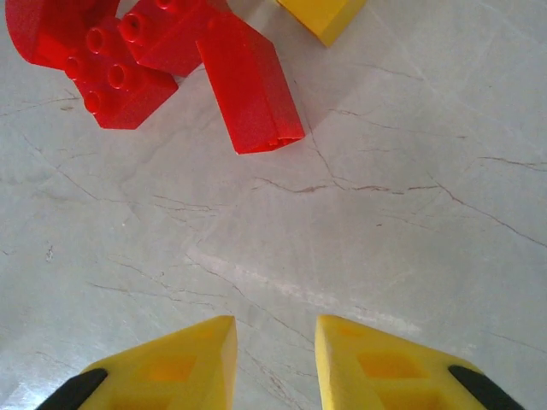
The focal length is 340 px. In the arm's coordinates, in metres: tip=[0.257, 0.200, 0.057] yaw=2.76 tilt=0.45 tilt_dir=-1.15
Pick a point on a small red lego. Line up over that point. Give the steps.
Small red lego: at (160, 30)
Spot straight below the gripper: (312, 274)
Offset right in the image ≈ -0.044 m
Offset up in the image ≈ 0.089 m
Image right, in the arm's axes = (cos(yaw), sin(yaw)) = (cos(2.76), sin(2.76)) = (-0.928, 0.372)
Image up, in the arm's axes = (-sin(yaw), cos(yaw)) = (-0.372, -0.928)
Move = offset right * image right + offset up * image up = -0.044 * (-0.928, 0.372) + 0.089 * (-0.372, -0.928) = (0.008, -0.099) m
New position = tip + move = (0.257, 0.200) + (0.008, -0.099) = (0.265, 0.101) m
Distance to move = sqrt(0.008^2 + (-0.099)^2) = 0.099 m
Already lined up (within 0.02 m)? 0.099 >= 0.02, so no
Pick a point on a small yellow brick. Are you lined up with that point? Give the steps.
Small yellow brick: at (326, 17)
Spot straight below the gripper: (312, 274)
Offset right in the image ≈ 0.008 m
Offset up in the image ≈ 0.090 m
Image right, in the arm's axes = (cos(yaw), sin(yaw)) = (cos(2.76), sin(2.76)) = (-0.928, 0.372)
Image up, in the arm's axes = (-sin(yaw), cos(yaw)) = (-0.372, -0.928)
Move = offset right * image right + offset up * image up = 0.008 * (-0.928, 0.372) + 0.090 * (-0.372, -0.928) = (-0.041, -0.081) m
New position = tip + move = (0.257, 0.200) + (-0.041, -0.081) = (0.216, 0.119) m
Distance to move = sqrt((-0.041)^2 + (-0.081)^2) = 0.091 m
Lined up (within 0.02 m)? 0.091 >= 0.02, so no
